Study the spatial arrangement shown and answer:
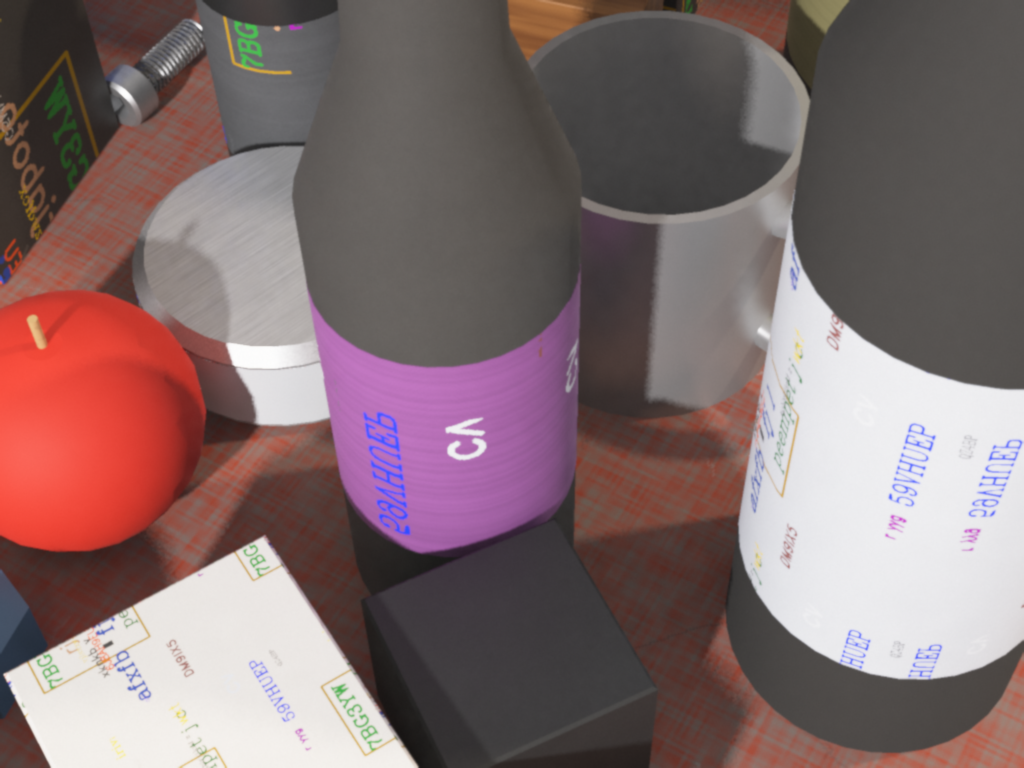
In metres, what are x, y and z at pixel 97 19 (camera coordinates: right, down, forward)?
(-0.146, -0.129, 0.587)

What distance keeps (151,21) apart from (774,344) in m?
0.326

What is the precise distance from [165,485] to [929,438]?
0.205 metres

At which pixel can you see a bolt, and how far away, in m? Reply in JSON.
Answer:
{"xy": [152, 73], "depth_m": 0.550}

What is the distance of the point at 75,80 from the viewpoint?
20.40 inches

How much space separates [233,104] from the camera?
499 mm

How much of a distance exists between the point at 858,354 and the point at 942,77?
0.061 meters

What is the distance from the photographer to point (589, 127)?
0.486m

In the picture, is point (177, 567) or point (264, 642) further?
point (177, 567)

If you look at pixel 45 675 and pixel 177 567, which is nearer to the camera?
pixel 45 675

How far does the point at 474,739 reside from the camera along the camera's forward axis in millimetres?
363

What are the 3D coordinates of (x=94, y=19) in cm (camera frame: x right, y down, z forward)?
(-14.7, -12.9, 58.7)

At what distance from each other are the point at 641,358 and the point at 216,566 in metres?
0.138

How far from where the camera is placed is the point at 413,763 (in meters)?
0.348

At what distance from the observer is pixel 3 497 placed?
1.354ft

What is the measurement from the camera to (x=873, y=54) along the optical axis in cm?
27.4

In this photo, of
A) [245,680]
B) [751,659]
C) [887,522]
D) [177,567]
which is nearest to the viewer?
[887,522]

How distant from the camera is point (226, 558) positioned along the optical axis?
0.378 m
